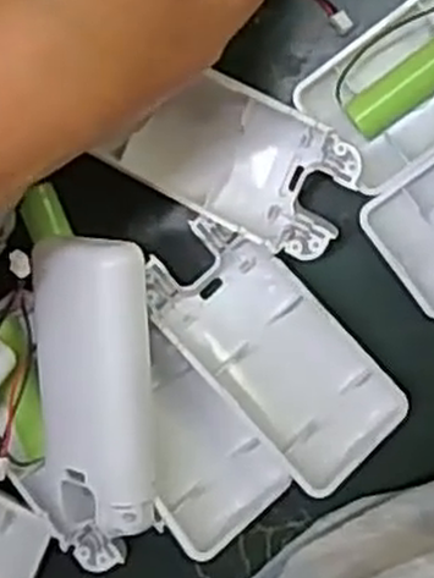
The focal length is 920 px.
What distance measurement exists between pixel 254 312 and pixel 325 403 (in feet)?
0.128

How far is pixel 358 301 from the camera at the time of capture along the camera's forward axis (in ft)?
1.029

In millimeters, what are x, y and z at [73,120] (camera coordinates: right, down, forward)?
(-33, -39, 208)

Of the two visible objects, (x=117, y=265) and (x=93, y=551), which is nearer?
(x=117, y=265)

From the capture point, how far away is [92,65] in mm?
202

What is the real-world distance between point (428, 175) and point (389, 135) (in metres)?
0.019

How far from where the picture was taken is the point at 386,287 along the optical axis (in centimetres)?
31.4

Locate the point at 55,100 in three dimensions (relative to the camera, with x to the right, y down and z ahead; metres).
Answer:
(-0.036, -0.042, 0.201)

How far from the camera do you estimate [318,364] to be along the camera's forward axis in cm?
32.1

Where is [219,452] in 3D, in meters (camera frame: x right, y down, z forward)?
(0.001, 0.056, 0.328)

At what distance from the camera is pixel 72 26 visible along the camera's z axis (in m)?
0.196

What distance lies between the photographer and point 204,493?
32.4 cm

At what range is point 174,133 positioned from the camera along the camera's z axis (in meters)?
0.316

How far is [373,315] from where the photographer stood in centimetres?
31.4

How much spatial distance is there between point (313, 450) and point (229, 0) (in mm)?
155

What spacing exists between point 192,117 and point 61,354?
0.299 feet

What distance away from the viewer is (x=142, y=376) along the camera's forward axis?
0.293 m

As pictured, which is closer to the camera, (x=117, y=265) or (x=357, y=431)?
(x=117, y=265)

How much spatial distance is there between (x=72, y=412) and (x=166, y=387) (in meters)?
0.038

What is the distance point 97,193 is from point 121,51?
124mm
